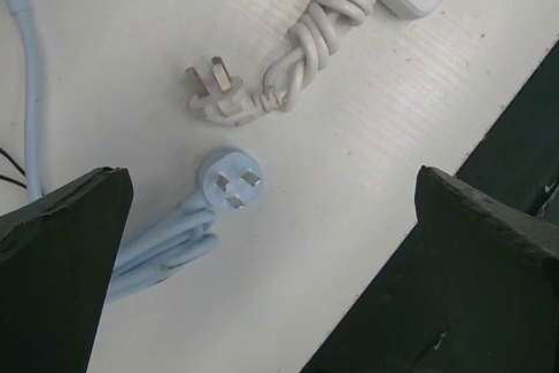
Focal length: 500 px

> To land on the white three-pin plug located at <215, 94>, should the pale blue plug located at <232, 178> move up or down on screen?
up
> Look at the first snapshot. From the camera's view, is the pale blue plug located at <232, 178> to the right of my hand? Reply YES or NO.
NO
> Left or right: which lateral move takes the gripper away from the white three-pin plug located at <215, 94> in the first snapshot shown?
right
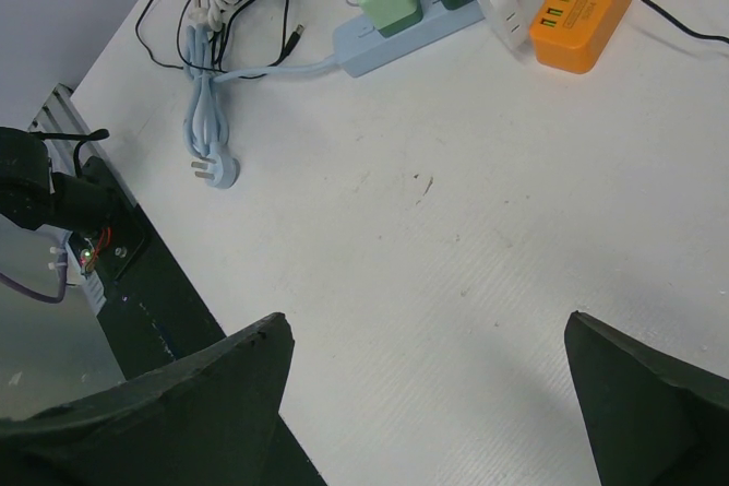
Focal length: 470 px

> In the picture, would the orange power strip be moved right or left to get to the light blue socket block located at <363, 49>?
left
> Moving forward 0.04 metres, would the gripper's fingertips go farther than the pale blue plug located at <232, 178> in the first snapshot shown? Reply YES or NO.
NO
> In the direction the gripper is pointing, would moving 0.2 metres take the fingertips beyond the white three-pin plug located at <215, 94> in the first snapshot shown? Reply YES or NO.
YES
